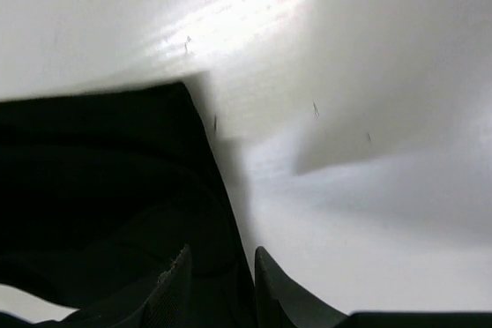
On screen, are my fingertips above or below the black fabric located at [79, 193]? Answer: below
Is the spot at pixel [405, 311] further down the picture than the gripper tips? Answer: yes
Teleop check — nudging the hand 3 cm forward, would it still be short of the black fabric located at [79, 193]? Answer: yes
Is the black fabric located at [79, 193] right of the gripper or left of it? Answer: left
